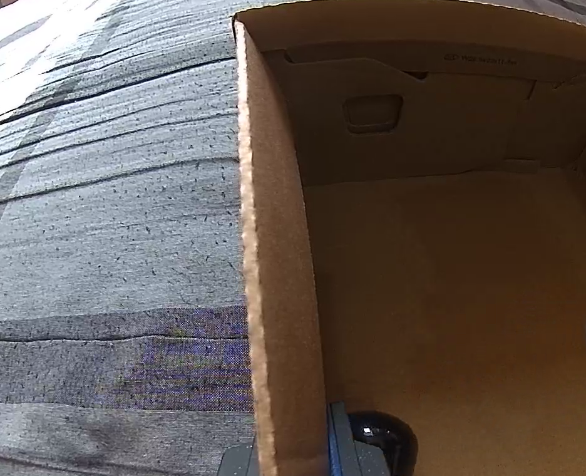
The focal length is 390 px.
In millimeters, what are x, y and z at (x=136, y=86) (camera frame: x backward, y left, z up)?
(-322, 143, 147)

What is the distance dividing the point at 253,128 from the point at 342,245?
110 millimetres

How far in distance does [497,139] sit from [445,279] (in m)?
0.089

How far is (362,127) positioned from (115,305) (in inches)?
6.23

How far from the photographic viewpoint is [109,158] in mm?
265

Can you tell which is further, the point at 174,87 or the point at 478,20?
the point at 174,87

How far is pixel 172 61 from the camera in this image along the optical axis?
0.341 meters

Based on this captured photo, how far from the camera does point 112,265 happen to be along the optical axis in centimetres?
20.8

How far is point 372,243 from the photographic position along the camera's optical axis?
197mm

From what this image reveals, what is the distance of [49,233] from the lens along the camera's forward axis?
0.751 feet

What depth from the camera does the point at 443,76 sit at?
0.161 meters

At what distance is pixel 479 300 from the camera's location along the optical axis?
0.177 m

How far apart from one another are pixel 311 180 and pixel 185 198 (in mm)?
78

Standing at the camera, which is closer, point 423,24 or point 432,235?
point 423,24

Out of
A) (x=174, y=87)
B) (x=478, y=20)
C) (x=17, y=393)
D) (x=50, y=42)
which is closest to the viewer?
(x=478, y=20)

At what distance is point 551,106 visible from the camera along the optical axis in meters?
0.173

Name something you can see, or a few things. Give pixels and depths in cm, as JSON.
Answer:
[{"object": "cardboard box", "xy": [270, 272], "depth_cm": 8.3}]

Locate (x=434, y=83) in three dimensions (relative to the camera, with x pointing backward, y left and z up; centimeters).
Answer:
(-16.4, -6.5, 7.6)
